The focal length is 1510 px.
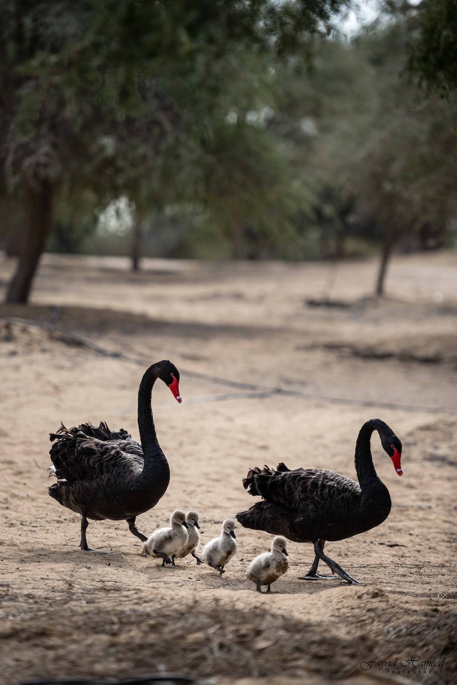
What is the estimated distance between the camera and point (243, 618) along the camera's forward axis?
301 inches

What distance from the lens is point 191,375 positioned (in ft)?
87.0

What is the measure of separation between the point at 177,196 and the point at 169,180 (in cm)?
220

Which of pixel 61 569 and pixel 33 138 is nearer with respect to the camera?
pixel 61 569

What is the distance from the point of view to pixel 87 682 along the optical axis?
243 inches

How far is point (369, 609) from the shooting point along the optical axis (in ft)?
26.6

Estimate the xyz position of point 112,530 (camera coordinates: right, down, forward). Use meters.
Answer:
(-0.98, 1.60, 12.83)

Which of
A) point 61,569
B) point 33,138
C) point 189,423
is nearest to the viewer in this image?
point 61,569

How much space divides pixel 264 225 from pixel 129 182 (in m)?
7.32

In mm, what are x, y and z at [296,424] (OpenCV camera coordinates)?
(943, 1142, 21016)

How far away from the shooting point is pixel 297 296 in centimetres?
5450

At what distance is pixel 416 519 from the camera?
46.4 ft

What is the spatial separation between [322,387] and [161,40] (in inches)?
625

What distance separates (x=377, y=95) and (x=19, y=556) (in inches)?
1072

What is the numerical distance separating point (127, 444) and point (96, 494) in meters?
1.36

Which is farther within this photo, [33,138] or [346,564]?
[33,138]

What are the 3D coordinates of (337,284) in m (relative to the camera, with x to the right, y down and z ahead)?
(4.37, -2.32, 60.25)

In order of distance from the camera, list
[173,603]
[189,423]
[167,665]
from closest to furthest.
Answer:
[167,665], [173,603], [189,423]

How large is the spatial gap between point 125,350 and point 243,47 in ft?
20.9

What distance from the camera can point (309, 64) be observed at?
1505 cm

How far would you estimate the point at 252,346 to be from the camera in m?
34.2

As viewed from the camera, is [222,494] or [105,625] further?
[222,494]

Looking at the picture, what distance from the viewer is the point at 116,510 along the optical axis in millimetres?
10977
